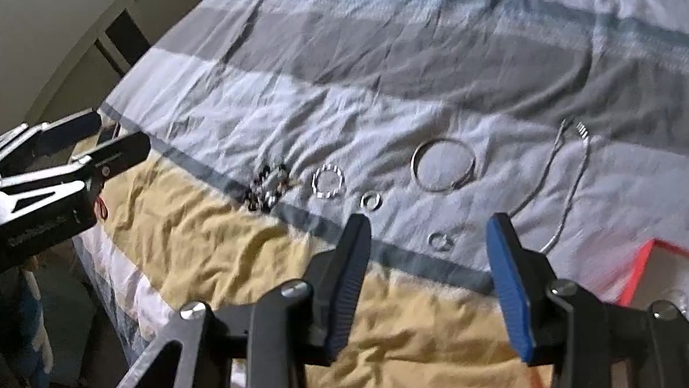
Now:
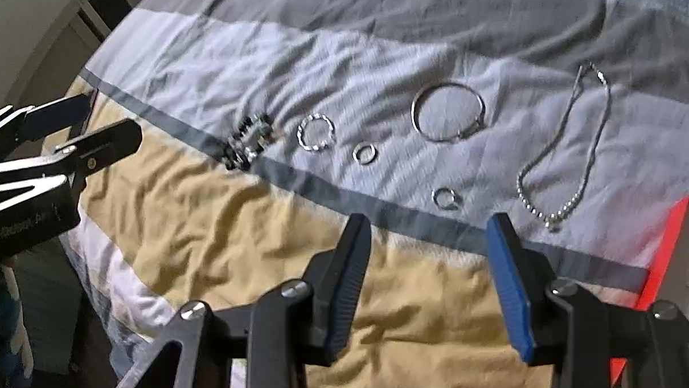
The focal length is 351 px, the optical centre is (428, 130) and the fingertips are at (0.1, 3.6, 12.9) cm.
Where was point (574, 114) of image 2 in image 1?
[555, 165]
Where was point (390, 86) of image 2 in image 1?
[393, 141]
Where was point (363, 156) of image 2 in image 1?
[369, 203]
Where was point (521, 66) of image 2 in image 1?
[509, 122]
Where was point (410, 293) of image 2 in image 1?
[408, 320]
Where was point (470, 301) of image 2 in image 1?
[457, 328]
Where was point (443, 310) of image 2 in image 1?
[435, 335]
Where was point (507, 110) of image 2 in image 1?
[495, 162]
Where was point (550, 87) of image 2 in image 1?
[534, 140]
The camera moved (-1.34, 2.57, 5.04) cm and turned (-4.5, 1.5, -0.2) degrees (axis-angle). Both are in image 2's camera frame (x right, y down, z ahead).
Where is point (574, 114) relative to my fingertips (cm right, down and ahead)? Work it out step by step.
Same point in image 1: (555, 165)
Lens distortion: too large to triangulate
Depth by eye ≈ 31.9 cm
Right of the camera ≈ 14.2 cm
Down from the camera ≈ -1.6 cm
Offset = (right, down, depth) - fingertips = (14.2, -1.6, 31.9) - (0.1, 3.6, 12.9) = (14.1, -5.2, 19.0) cm
Between the fingers? no
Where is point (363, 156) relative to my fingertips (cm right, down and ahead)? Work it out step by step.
Same point in image 1: (369, 203)
Lens distortion: too large to triangulate
Depth by eye ≈ 32.2 cm
Right of the camera = (x - centre x) × depth / focal length = (363 - 428) × 32.2 / 351 = -6.0 cm
Down from the camera = (y - centre y) × depth / focal length = (156 - 130) × 32.2 / 351 = 2.4 cm
Offset = (right, down, depth) - fingertips = (-6.0, 2.4, 32.2) - (0.1, 3.6, 12.9) = (-6.1, -1.2, 19.3) cm
Between the fingers? no
